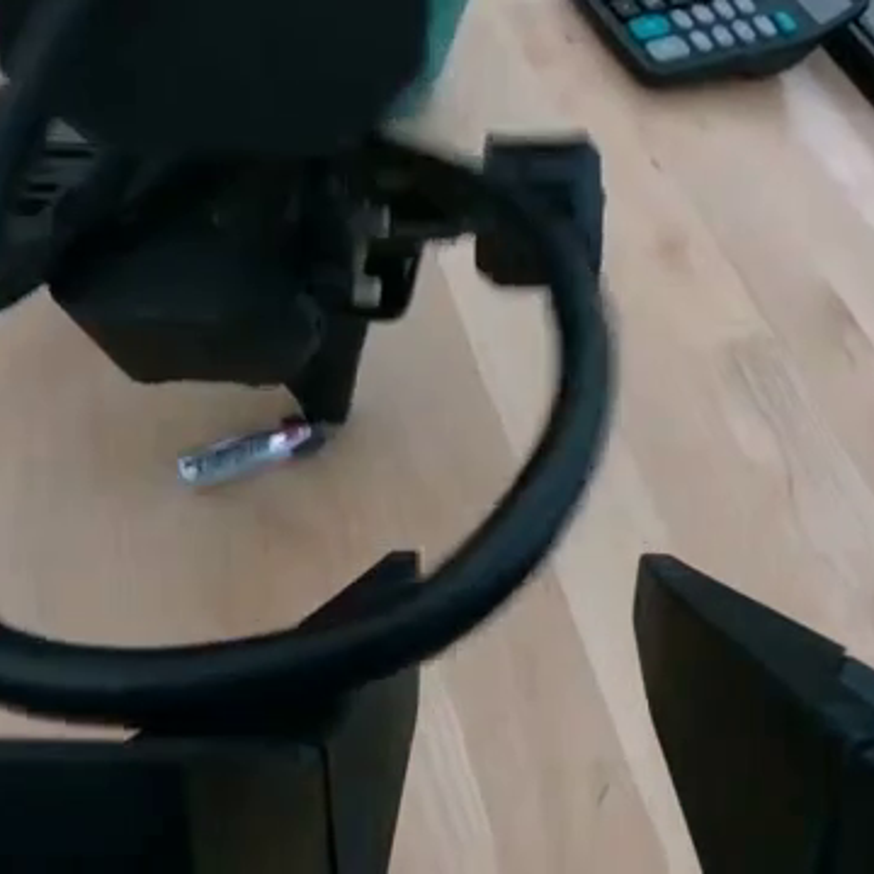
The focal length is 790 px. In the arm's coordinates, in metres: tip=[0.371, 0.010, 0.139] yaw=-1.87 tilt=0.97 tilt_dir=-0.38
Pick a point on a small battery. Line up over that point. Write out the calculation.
Small battery: pixel (241, 457)
Going straight down, the gripper lands at: (441, 790)
Error right in the image ≈ -0.073 m
Error up in the image ≈ 0.106 m
Image right, in the arm's axes = (cos(yaw), sin(yaw)) = (cos(-1.87), sin(-1.87)) = (-0.295, -0.956)
Image up, in the arm's axes = (-sin(yaw), cos(yaw)) = (0.956, -0.295)
Move = error right * image right + error up * image up = -0.073 * (-0.295, -0.956) + 0.106 * (0.956, -0.295) = (0.123, 0.039) m
New position = tip + move = (0.371, 0.010) + (0.123, 0.039) = (0.494, 0.049) m
Distance to move = sqrt(0.123^2 + 0.039^2) = 0.129 m
Lined up to begin with (within 0.02 m)? 0.129 >= 0.02, so no
